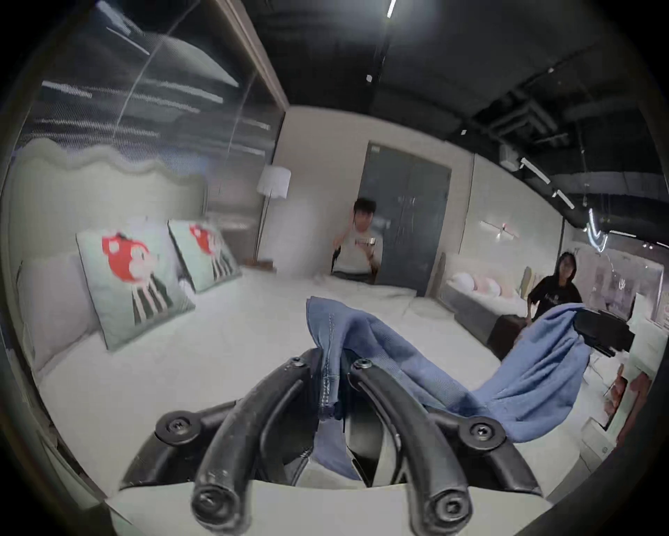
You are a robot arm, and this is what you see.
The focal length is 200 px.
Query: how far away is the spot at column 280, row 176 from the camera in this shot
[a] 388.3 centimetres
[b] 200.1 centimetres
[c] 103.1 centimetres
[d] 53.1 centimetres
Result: b
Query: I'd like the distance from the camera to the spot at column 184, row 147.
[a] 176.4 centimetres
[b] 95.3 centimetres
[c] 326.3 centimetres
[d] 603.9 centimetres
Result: b
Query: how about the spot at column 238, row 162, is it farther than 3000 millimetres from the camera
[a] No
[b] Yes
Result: a
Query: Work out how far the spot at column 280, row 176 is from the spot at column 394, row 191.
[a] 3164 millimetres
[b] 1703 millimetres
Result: b
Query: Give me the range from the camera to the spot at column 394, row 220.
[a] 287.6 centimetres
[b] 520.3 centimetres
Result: a
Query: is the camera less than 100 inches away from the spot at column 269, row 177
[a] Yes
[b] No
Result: a
